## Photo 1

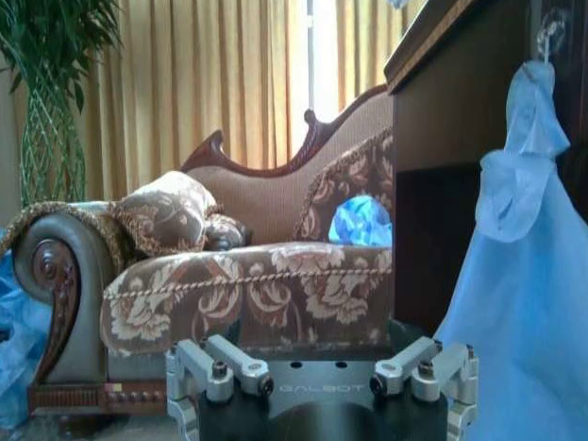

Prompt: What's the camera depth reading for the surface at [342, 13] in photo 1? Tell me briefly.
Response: Roughly 94.6 inches.

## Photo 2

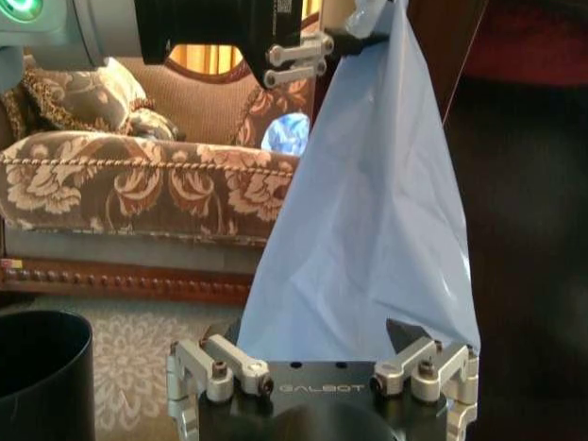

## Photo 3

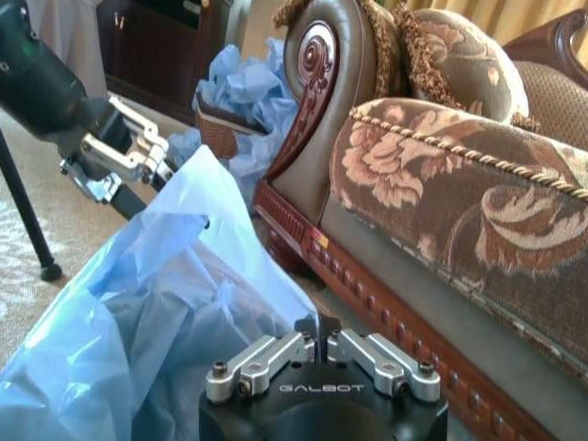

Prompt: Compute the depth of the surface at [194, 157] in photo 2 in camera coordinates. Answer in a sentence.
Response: That's 37.5 inches.

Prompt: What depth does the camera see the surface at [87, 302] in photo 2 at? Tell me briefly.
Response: Roughly 44.2 inches.

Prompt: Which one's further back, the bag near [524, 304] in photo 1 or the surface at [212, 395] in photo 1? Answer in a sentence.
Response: That's the bag near [524, 304] in photo 1.

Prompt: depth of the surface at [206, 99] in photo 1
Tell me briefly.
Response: Approximately 97.4 inches.

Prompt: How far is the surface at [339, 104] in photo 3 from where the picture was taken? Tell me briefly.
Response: 30.1 inches.

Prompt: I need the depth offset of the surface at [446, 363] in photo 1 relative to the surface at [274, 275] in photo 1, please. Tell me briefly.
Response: Close to -31.9 inches.

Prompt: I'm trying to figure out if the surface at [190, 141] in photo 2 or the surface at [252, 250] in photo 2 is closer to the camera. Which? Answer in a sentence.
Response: The surface at [252, 250] in photo 2 is closest.

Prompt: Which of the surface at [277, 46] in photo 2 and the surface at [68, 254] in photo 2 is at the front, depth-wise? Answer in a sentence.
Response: That's the surface at [277, 46] in photo 2.

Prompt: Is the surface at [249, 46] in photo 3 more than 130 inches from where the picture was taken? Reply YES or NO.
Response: NO

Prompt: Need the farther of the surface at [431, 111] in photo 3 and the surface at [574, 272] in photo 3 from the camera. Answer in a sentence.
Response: It's the surface at [431, 111] in photo 3.

